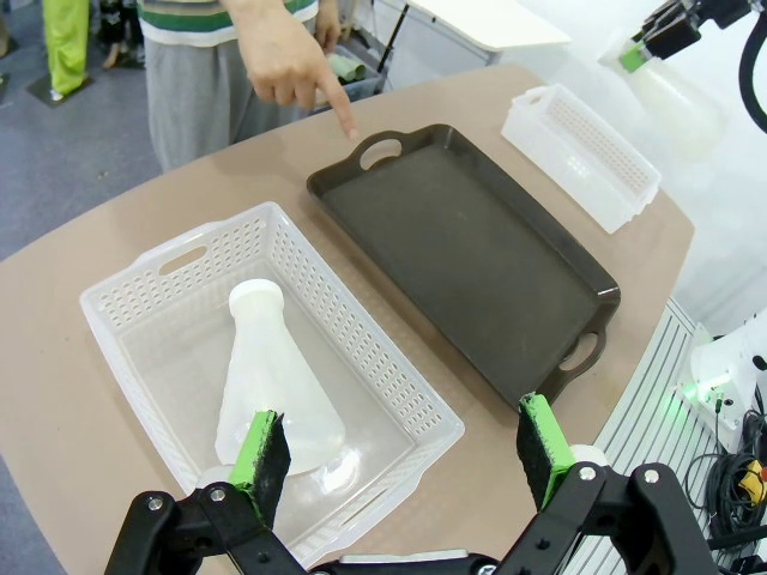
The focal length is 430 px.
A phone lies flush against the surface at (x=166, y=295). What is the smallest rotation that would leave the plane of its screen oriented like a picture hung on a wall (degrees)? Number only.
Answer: 7
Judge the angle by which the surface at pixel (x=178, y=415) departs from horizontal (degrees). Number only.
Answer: 1
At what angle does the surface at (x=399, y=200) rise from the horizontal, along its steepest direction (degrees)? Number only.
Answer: 0
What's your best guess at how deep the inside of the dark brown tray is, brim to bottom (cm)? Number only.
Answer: 2.4
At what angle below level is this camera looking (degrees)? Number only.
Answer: 55
